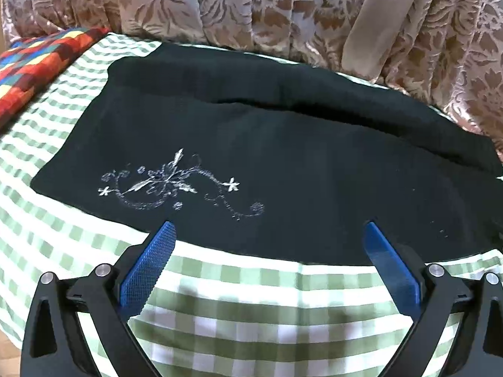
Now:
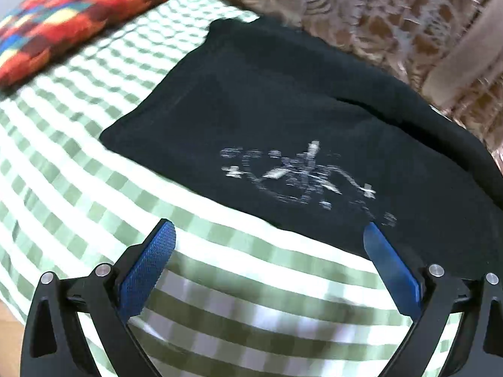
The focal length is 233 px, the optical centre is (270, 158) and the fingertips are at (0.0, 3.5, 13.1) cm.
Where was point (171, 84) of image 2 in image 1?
[79, 130]
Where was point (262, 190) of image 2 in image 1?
[126, 202]
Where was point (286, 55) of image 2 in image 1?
[166, 76]
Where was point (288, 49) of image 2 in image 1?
[168, 70]
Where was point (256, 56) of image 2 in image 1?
[142, 86]
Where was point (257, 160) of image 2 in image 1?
[126, 179]
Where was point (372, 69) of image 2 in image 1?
[251, 63]
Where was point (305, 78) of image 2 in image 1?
[184, 92]
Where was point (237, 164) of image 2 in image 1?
[110, 185]
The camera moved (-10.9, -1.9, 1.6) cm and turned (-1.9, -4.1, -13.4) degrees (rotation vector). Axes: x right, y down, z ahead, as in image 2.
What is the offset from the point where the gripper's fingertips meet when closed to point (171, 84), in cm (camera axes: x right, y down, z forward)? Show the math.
Same point in image 1: (79, 130)
Lens distortion: too large to triangulate
Estimated depth: about 21.2 cm
Right of the camera: about -10.0 cm
Down from the camera: about -7.5 cm
From the fingertips = (right, down, depth) - fingertips = (-10.0, -7.5, 21.2) - (0.0, 3.5, 13.1) = (-10.0, -11.0, 8.1) cm
Between the fingers? no
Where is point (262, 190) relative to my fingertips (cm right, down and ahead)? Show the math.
Same point in image 1: (126, 202)
Lens distortion: too large to triangulate
Estimated depth: about 16.3 cm
Right of the camera = (x - centre x) * depth / focal length = (262 - 270) * 16.3 / 233 = -0.6 cm
Down from the camera = (y - centre y) * depth / focal length = (190 - 158) * 16.3 / 233 = 2.2 cm
From the fingertips = (right, down, depth) - fingertips = (-0.6, 2.2, 16.3) - (0.0, 3.5, 13.1) = (-0.6, -1.3, 3.2) cm
Between the fingers? no
